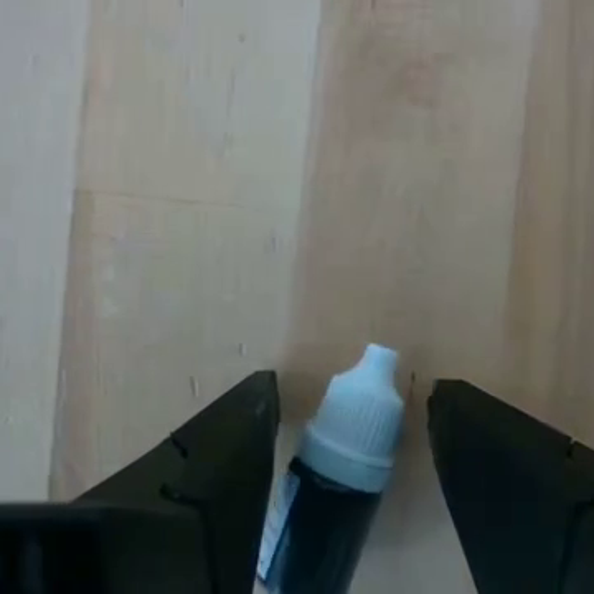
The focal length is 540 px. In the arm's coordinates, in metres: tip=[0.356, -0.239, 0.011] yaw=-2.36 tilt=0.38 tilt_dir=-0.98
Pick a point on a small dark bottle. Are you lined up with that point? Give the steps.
Small dark bottle: at (335, 480)
Going straight down, the gripper lands at: (353, 397)
Offset right in the picture ≈ -0.005 m
Offset up in the picture ≈ -0.013 m
Picture right, in the arm's axes = (cos(yaw), sin(yaw)) = (cos(-2.36), sin(-2.36)) = (-0.710, -0.704)
Picture up, in the arm's axes = (-sin(yaw), cos(yaw)) = (0.704, -0.710)
Move = offset right * picture right + offset up * picture up = -0.005 * (-0.710, -0.704) + (-0.013) * (0.704, -0.710) = (-0.006, 0.013) m
Target = tip + move = (0.356, -0.239) + (-0.006, 0.013) = (0.350, -0.226) m
Length of the move = sqrt((-0.006)^2 + 0.013^2) = 0.014 m
Lined up (within 0.02 m)? 0.014 < 0.02, so yes
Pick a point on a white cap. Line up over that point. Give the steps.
White cap: at (353, 428)
Going straight down, the gripper lands at: (353, 397)
Offset right in the picture ≈ -0.001 m
Offset up in the picture ≈ -0.004 m
Picture right, in the arm's axes = (cos(yaw), sin(yaw)) = (cos(-2.36), sin(-2.36)) = (-0.710, -0.704)
Picture up, in the arm's axes = (-sin(yaw), cos(yaw)) = (0.704, -0.710)
Move = offset right * picture right + offset up * picture up = -0.001 * (-0.710, -0.704) + (-0.004) * (0.704, -0.710) = (-0.002, 0.004) m
Target = tip + move = (0.356, -0.239) + (-0.002, 0.004) = (0.354, -0.235) m
Length of the move = sqrt((-0.002)^2 + 0.004^2) = 0.004 m
Already lined up (within 0.02 m)? 0.004 < 0.02, so yes
